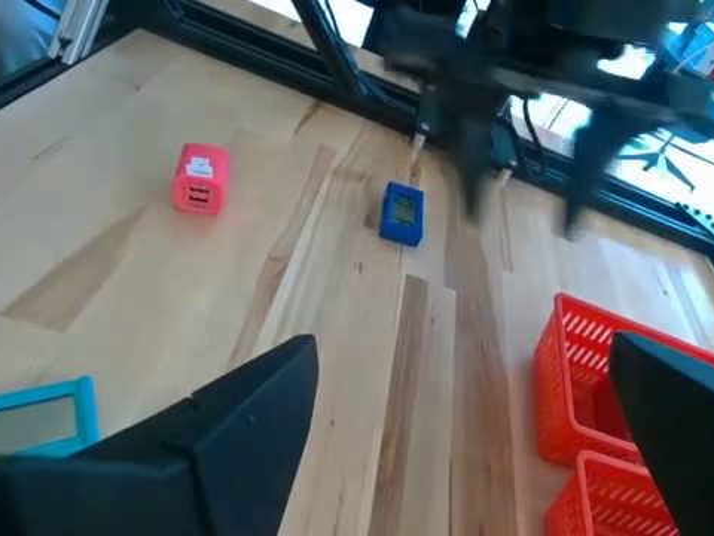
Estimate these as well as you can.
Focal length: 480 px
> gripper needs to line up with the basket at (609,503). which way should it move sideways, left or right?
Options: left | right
right
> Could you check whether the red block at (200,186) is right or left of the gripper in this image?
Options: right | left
left
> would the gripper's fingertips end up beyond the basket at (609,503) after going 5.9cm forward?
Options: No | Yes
No
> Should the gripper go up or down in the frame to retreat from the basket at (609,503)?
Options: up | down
up
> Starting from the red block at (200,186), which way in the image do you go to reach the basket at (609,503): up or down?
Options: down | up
down
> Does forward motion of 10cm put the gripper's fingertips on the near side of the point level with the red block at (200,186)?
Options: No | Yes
Yes
